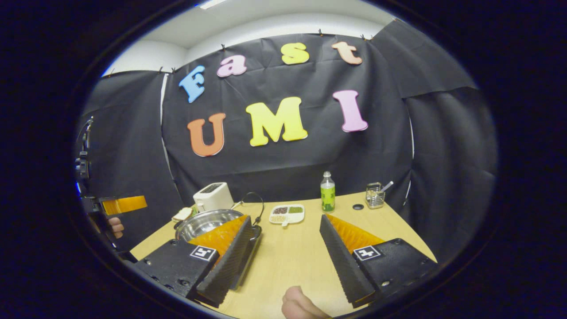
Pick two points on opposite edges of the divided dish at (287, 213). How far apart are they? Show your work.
Physical size: about 16.5 cm
Opposite edges: (269, 216), (305, 214)
Size in pixels = sqrt((305 - 269)^2 + (216 - 214)^2) = 36 px
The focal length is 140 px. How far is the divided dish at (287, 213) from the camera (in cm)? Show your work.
Distance from the camera = focal length * physical size / size in pixels = 140 * 16.5 / 36 = 64.2 cm
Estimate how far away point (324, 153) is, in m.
0.834
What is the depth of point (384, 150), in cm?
76.5
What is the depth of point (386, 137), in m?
0.746
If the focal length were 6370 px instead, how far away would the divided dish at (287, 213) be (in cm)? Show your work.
Distance from the camera = focal length * physical size / size in pixels = 6370 * 16.5 / 36 = 2919.6 cm
